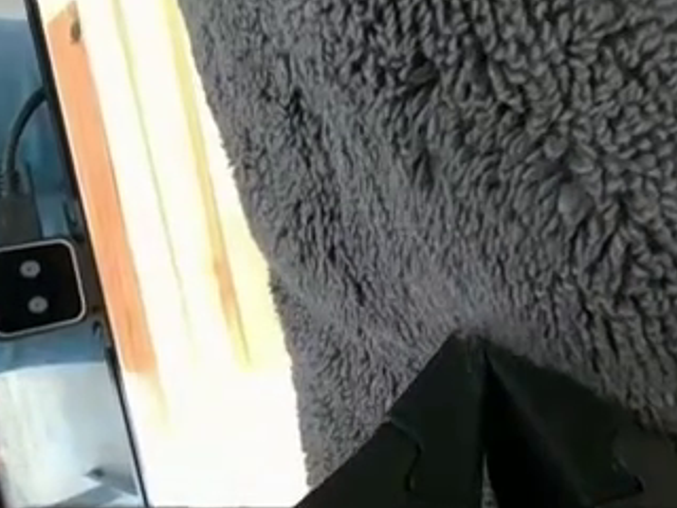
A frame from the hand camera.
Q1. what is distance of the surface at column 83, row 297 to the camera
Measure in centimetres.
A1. 38.6 centimetres

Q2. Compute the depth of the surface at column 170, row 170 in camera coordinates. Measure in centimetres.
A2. 29.2 centimetres

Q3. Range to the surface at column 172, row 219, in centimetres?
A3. 29.8 centimetres

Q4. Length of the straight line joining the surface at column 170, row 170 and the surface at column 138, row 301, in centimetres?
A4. 8.1 centimetres

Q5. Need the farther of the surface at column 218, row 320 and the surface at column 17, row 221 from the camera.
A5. The surface at column 17, row 221

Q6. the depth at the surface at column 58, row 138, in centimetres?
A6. 38.8 centimetres

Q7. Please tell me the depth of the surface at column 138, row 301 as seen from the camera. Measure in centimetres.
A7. 34.3 centimetres

